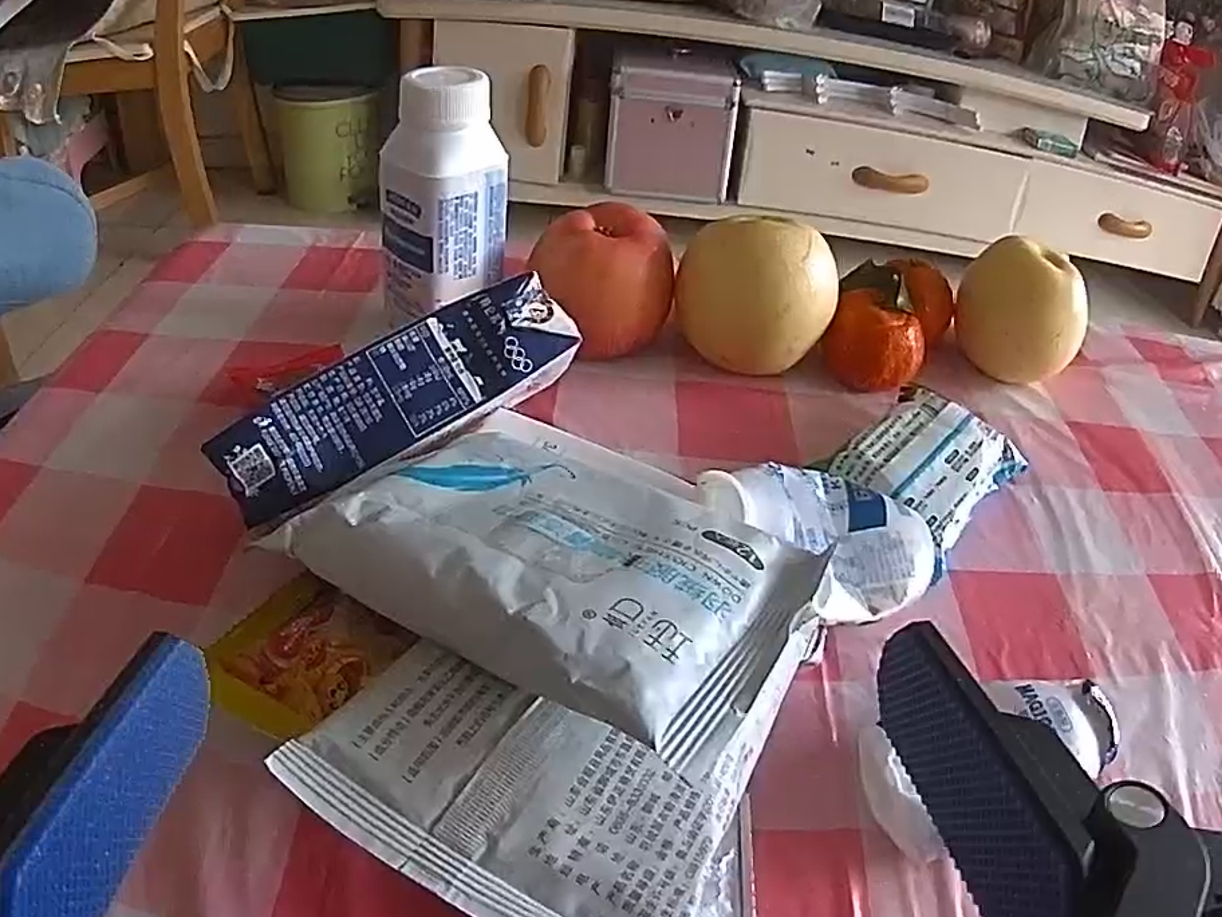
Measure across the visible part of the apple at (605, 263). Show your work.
True span: about 7.2 cm
Edge pixels: (575, 211), (650, 340)
Span in pixels = sqrt((650 - 575)^2 + (340 - 211)^2) = 149 px
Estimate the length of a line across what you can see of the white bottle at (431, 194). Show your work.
True span: about 5.7 cm
Edge pixels: (381, 194), (505, 194)
Span in pixels = 505 - 381 = 124 px
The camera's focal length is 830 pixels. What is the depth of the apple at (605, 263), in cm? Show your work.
Depth = focal length * true span / span in pixels = 830 * 7.2 / 149 = 40.1 cm
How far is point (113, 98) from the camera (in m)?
1.676
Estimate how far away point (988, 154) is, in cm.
131.6
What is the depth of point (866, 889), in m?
0.200
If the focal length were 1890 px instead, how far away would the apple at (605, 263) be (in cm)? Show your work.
Depth = focal length * true span / span in pixels = 1890 * 7.2 / 149 = 91.3 cm
